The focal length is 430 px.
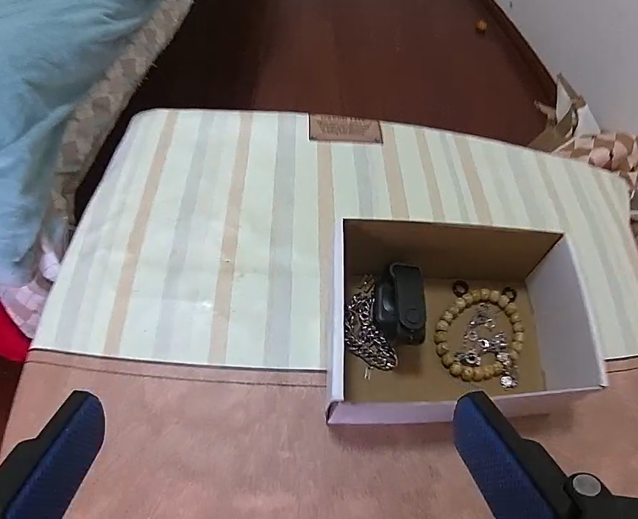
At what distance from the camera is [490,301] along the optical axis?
324 mm

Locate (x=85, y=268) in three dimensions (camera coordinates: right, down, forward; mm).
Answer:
(-197, 7, 322)

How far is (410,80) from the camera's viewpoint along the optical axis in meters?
1.245

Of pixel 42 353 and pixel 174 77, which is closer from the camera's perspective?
pixel 42 353

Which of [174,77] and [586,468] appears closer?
[586,468]

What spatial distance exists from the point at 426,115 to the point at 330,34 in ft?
1.682

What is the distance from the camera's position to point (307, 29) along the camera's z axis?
138.7 cm

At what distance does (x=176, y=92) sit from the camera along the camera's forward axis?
1.149 metres

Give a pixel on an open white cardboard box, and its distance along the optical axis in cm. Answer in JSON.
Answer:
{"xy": [581, 297], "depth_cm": 25.7}

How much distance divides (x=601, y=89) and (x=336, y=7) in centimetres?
106.2

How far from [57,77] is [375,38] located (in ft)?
4.238

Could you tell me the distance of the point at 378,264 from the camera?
0.317 m

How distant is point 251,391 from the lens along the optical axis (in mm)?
281

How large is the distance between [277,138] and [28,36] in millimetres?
286

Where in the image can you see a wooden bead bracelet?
(452, 347)

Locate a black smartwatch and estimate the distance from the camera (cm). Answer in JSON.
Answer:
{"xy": [402, 304], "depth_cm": 26.4}

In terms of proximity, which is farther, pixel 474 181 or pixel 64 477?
pixel 474 181

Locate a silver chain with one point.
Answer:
(366,332)

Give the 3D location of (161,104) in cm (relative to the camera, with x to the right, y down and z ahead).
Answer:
(-44.8, -45.3, 111.4)

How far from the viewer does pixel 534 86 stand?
51.84 inches

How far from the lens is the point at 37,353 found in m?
0.278
